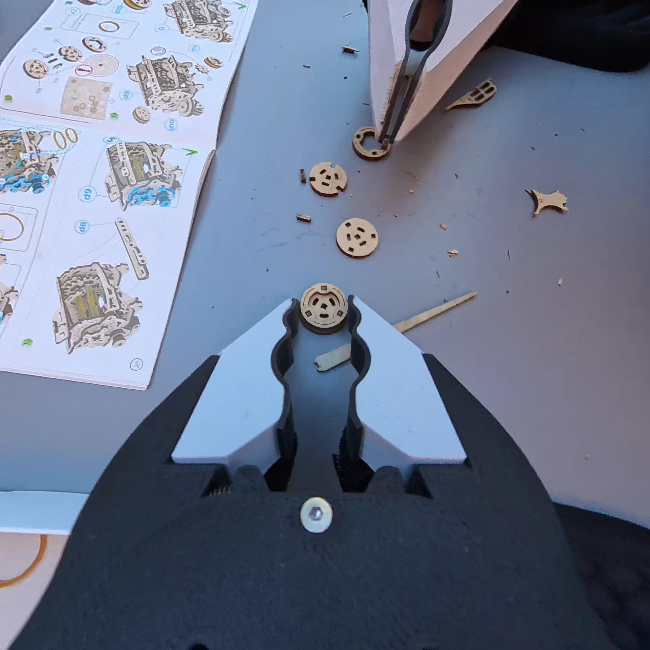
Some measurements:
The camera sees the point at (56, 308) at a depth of 0.146 meters.
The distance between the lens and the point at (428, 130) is 0.193 meters.
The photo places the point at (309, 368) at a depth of 0.148 meters.
